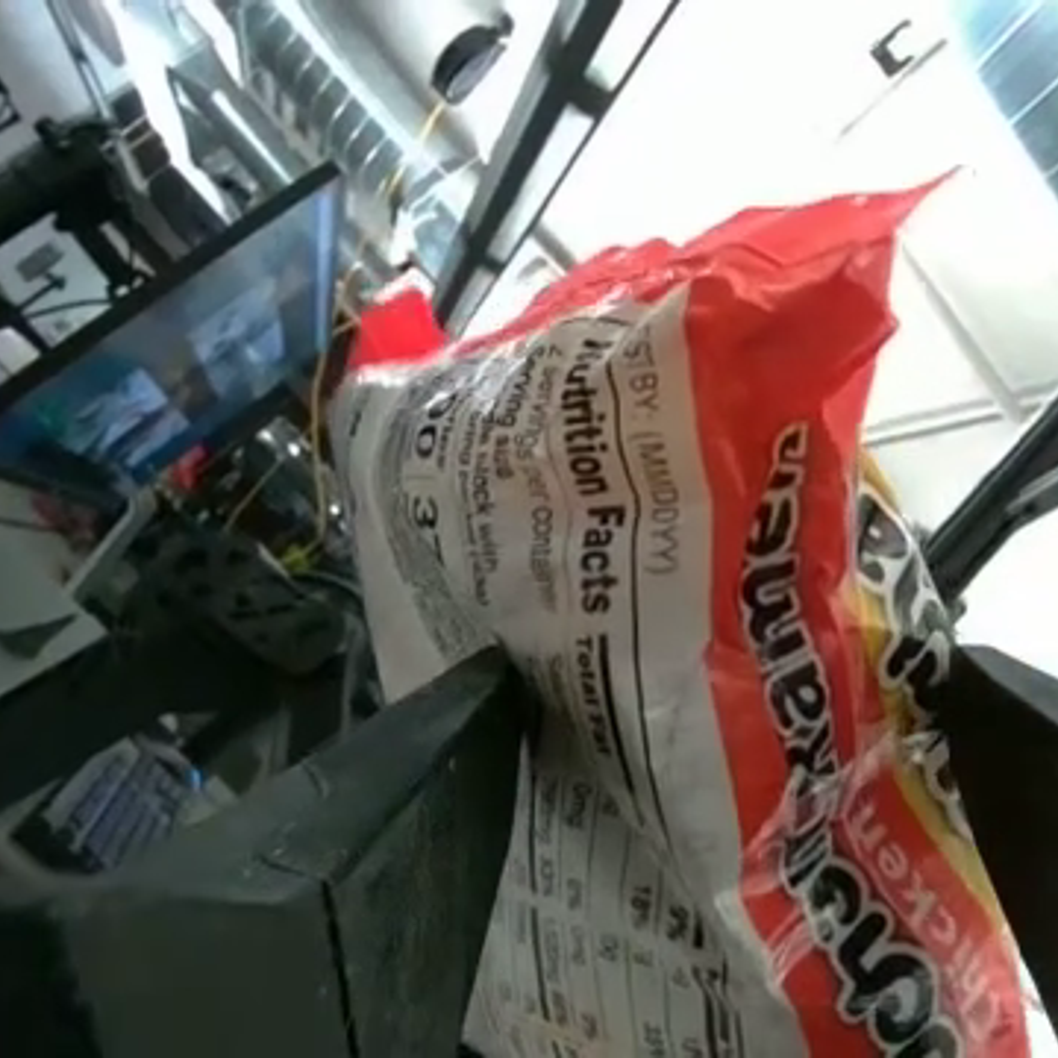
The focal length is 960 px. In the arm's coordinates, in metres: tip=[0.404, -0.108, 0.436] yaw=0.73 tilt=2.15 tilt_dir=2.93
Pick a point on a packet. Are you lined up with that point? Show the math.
Packet: at (674, 559)
Spot straight below the gripper: (624, 832)
Gap right in the picture ≈ -0.010 m, after correcting for the viewing angle (in raw pixels, the point is right of the landing spot)
Gap up in the picture ≈ -0.022 m, after correcting for the viewing angle (in raw pixels, the point is above the landing spot)
Picture right, in the arm's axes = (cos(yaw), sin(yaw)) = (cos(0.73), sin(0.73)) = (0.745, 0.667)
Picture up, in the arm's axes = (-sin(yaw), cos(yaw)) = (-0.667, 0.745)
Move = gap right × picture right + gap up × picture up = -0.010 × (0.745, 0.667) + (-0.022) × (-0.667, 0.745) = (0.007, -0.023) m
Target = tip + move = (0.404, -0.108) + (0.007, -0.023) = (0.411, -0.131) m
Distance to move = √(0.007² + (-0.023)²) = 0.024 m
Lined up (within 0.02 m)? 0.024 ≥ 0.02, so no
